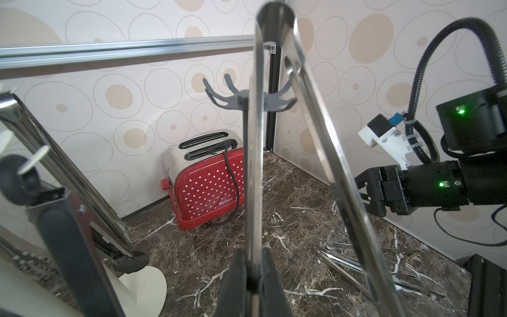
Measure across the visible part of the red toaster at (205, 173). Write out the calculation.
True span ≈ 23.4 cm
Opposite edges: (192, 138), (221, 215)
Apparent span = √((221 - 192)² + (215 - 138)²) = 82 px
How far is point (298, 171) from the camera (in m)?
0.721
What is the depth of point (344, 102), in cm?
58.0
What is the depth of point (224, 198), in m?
0.523
